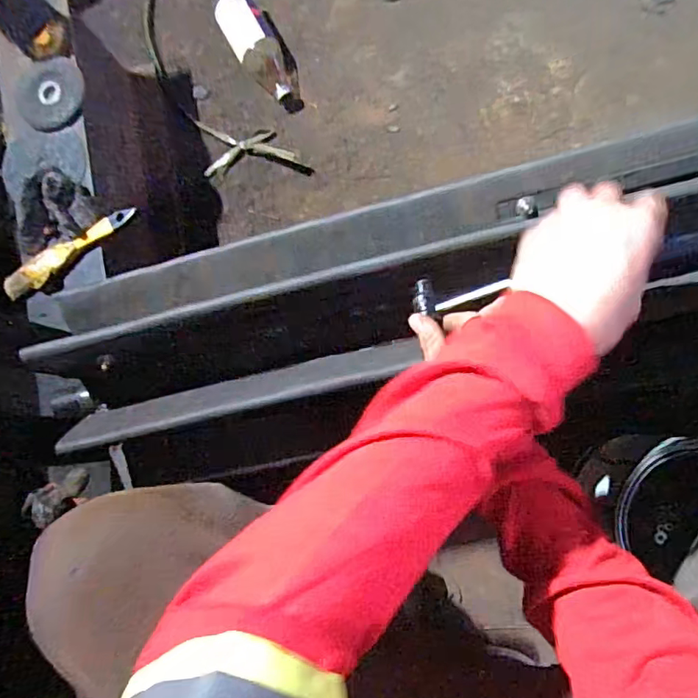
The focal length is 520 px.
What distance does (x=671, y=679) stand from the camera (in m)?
0.254

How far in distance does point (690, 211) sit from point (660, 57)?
439mm

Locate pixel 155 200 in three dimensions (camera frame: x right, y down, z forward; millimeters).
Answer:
(-285, -213, 848)

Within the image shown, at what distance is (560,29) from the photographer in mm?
803

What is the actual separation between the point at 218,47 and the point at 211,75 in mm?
44

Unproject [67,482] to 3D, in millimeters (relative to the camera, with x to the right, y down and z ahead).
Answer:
(-290, 143, 552)

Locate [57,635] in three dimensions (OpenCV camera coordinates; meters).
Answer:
(-0.161, 0.161, 0.284)

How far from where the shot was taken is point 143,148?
86.4 cm

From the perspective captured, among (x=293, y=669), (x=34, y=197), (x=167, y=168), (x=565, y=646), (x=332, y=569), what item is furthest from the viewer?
(x=167, y=168)

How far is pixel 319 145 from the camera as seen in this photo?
33.03 inches

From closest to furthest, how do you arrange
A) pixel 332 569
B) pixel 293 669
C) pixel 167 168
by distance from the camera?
1. pixel 293 669
2. pixel 332 569
3. pixel 167 168

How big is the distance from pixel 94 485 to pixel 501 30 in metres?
0.834

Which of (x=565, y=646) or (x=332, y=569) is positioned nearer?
(x=332, y=569)

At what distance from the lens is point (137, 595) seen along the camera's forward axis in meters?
0.318

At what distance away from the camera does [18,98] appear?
0.685 m

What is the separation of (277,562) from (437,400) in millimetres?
109

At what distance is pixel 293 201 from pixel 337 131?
12.2cm

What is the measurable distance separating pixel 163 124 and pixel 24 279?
37.4cm

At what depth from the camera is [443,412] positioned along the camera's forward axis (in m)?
0.256

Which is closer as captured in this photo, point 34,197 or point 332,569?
point 332,569

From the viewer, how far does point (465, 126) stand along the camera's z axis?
79.8 centimetres

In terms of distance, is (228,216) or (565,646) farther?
(228,216)

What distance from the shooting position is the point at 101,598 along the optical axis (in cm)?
30.2
